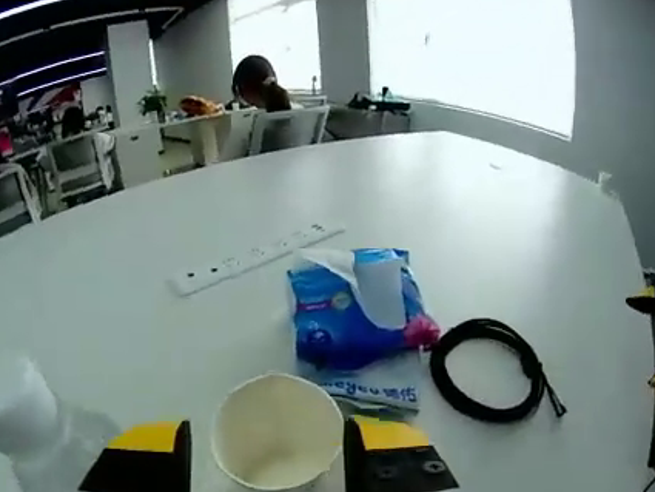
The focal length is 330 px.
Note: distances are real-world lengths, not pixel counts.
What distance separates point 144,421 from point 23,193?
2339 millimetres

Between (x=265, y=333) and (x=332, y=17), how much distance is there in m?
3.47

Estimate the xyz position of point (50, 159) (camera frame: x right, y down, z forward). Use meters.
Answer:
(-2.192, -0.769, 1.864)

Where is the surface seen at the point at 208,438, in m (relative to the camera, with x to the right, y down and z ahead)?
(-0.091, 0.156, 0.217)

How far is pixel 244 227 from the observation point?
1.848ft

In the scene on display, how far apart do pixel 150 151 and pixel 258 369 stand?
120.09 inches

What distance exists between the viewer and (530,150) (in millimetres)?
1877

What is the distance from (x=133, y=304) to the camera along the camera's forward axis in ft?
1.18

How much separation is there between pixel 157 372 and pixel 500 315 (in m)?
0.40

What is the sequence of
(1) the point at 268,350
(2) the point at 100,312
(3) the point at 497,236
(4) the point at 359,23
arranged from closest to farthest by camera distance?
(1) the point at 268,350, (2) the point at 100,312, (3) the point at 497,236, (4) the point at 359,23

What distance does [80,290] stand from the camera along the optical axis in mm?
379

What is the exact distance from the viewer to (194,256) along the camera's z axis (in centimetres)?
47.1

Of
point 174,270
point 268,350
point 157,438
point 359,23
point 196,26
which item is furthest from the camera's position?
point 196,26

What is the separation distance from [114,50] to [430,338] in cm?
632.4

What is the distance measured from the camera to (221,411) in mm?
157

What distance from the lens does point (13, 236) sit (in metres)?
0.56

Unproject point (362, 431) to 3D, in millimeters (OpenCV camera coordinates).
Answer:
(14, 60, 95)

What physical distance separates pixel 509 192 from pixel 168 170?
301.7 centimetres

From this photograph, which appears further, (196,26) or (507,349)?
(196,26)

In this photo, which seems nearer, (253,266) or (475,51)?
(253,266)

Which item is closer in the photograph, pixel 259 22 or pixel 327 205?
pixel 327 205

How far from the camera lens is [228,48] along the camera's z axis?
4177 mm

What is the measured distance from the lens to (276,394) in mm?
182
